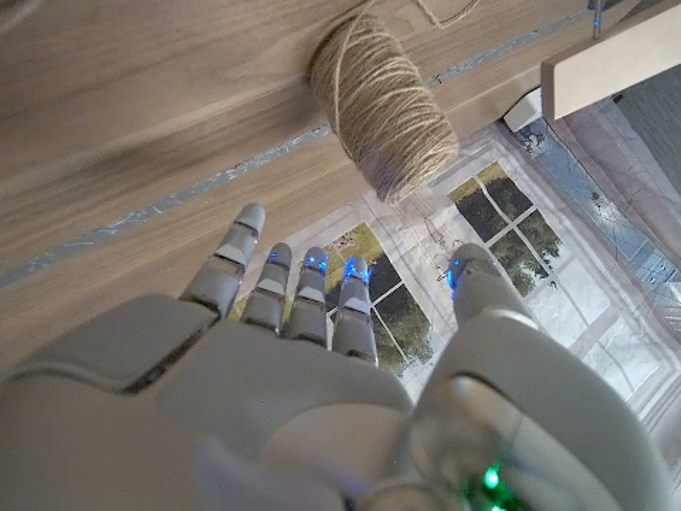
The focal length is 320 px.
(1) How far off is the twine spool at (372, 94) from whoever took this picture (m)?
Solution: ~0.202 m.
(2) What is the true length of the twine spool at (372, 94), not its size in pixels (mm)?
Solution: ~108 mm.
